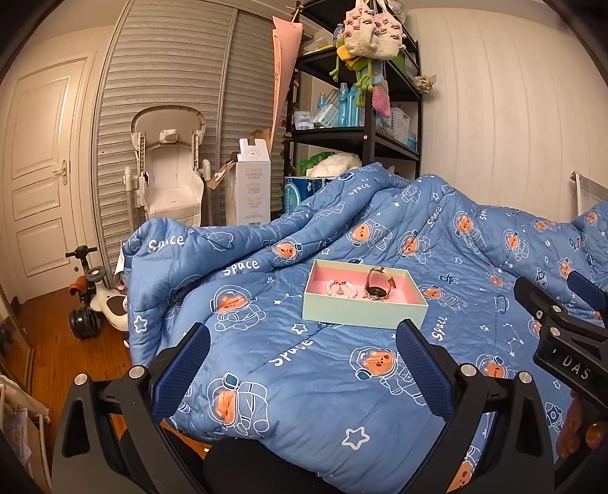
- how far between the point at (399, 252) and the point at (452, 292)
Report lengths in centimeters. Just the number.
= 17.9
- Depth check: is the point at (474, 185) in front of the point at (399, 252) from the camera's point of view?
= No.
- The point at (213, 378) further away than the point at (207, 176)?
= No.
